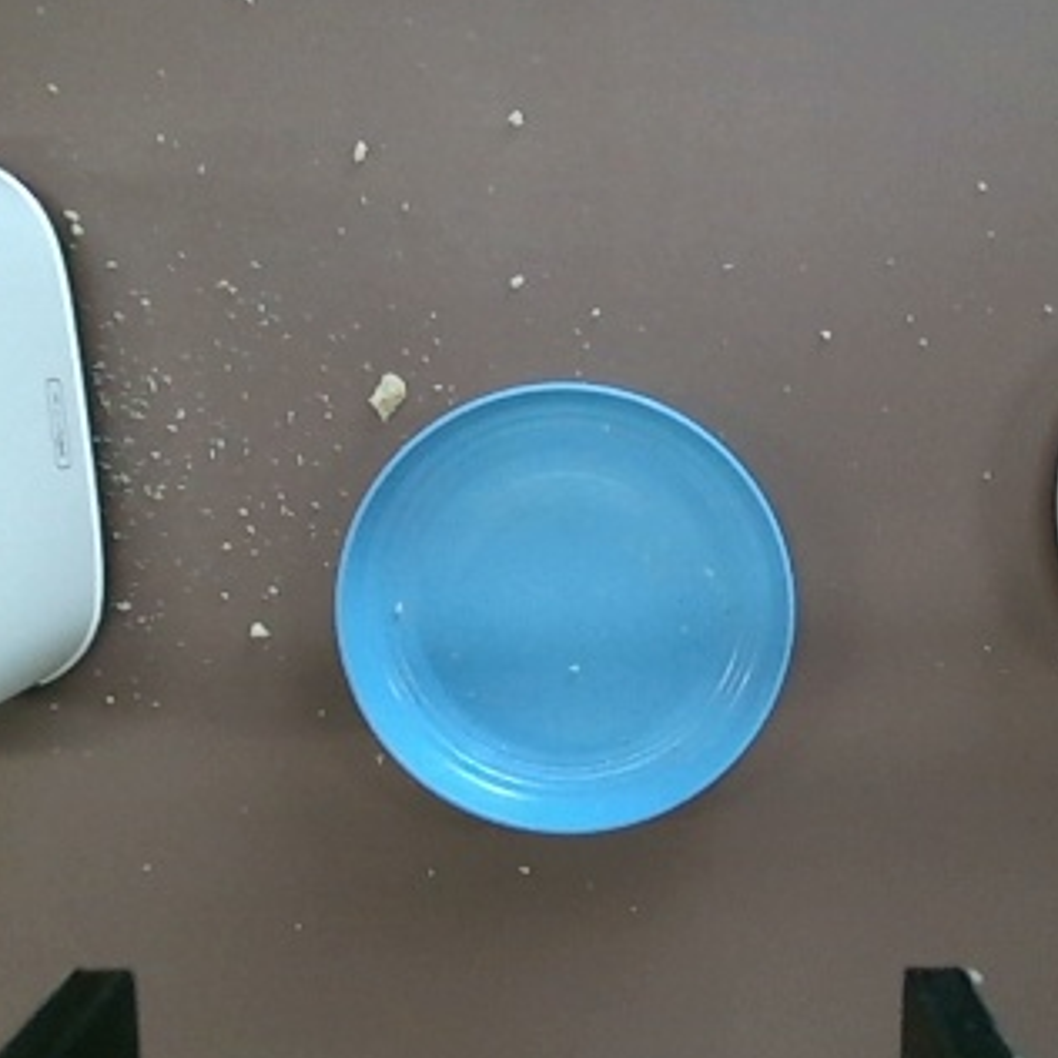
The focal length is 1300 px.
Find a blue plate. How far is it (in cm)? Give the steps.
Pixel: (564, 590)
Endpoints: (339, 607), (791, 607)
Apparent span = 791 - 339 = 452 px
Physical span ≈ 19.7 cm
Distance = focal length · physical span / apparent span = 1300 · 19.7 / 452 = 56.7 cm
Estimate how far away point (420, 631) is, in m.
0.578
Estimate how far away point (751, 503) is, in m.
0.560
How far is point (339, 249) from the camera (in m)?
0.564
